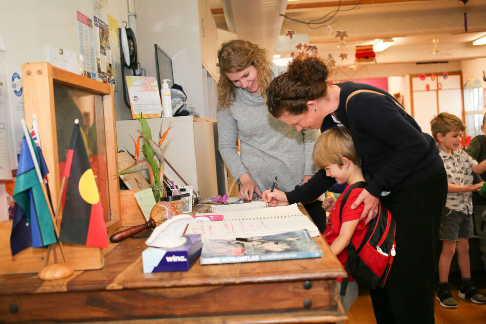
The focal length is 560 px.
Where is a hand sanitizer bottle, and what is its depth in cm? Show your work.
Location: (166, 99)
Endpoints: (164, 78), (167, 116)
Apparent size = √((167 - 164)² + (116 - 78)²) = 38 px
Physical size ≈ 17.8 cm
Distance = focal length · physical size / apparent size = 560 · 17.8 / 38 = 262.3 cm
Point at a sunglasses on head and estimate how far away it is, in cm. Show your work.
Location: (278, 99)
Endpoints: (266, 97), (306, 98)
Apparent size = √((306 - 266)² + (98 - 97)²) = 40 px
Physical size ≈ 15.2 cm
Distance = focal length · physical size / apparent size = 560 · 15.2 / 40 = 212.8 cm
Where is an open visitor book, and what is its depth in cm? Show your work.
Location: (251, 223)
Endpoints: (187, 227), (310, 220)
Apparent size = √((310 - 187)² + (227 - 220)²) = 123 px
Physical size ≈ 41.6 cm
Distance = focal length · physical size / apparent size = 560 · 41.6 / 123 = 189.4 cm
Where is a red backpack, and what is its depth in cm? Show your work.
Location: (371, 248)
Endpoints: (366, 183), (368, 286)
Apparent size = √((368 - 366)² + (286 - 183)²) = 103 px
Physical size ≈ 36.4 cm
Distance = focal length · physical size / apparent size = 560 · 36.4 / 103 = 197.9 cm
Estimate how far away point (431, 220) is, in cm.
200.2
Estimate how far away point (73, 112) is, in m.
1.757
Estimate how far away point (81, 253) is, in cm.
158.6
